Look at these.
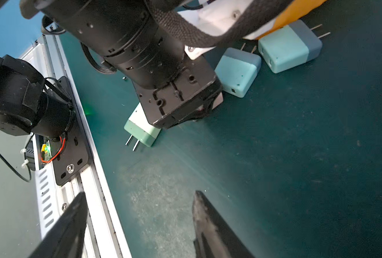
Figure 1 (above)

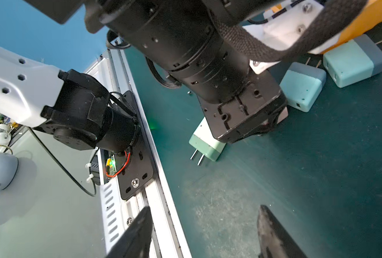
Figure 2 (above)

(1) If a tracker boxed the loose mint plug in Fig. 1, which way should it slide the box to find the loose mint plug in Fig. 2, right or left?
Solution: right
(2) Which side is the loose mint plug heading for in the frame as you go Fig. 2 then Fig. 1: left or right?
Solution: left
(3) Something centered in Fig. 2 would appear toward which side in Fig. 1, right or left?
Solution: left
